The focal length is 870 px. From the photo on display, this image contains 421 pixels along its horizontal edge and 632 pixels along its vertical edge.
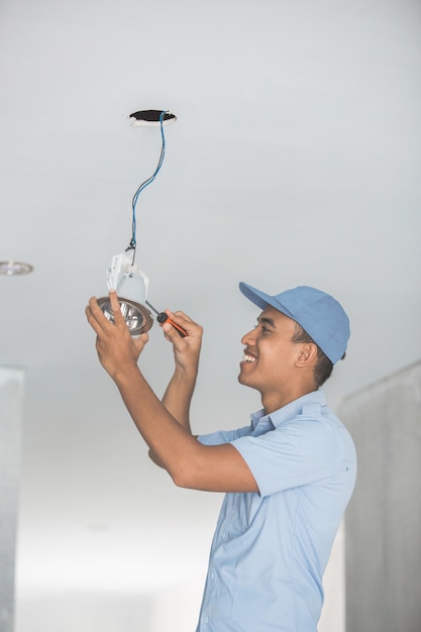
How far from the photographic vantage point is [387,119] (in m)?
2.39

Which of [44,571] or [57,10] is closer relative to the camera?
[57,10]

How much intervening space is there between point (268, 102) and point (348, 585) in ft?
12.7

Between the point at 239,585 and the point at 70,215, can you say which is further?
the point at 70,215

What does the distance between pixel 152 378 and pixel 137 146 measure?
8.08 ft

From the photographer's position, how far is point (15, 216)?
3006mm

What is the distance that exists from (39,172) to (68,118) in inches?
14.1

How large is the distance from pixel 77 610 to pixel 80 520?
2257 millimetres

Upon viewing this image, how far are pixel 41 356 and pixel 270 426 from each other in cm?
279

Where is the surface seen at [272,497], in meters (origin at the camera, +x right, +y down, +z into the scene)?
(0.14, 0.40, 1.92)

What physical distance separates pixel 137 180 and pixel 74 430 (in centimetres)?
331

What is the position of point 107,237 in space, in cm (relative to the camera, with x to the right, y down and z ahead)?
(-38, -29, 320)

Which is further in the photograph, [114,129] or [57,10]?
[114,129]

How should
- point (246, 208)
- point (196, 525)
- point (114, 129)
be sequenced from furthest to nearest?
point (196, 525) → point (246, 208) → point (114, 129)

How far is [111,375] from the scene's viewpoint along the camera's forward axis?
1854 mm

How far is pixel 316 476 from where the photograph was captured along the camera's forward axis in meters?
1.89

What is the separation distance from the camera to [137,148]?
254 cm

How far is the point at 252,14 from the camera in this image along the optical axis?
1914 millimetres

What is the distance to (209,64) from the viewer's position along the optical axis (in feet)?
6.91

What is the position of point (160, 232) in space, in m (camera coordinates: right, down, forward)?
(-0.18, -0.30, 3.18)

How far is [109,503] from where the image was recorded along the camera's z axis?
6.46 meters

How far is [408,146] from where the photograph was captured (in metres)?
2.56

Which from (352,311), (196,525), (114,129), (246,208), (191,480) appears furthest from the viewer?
(196,525)
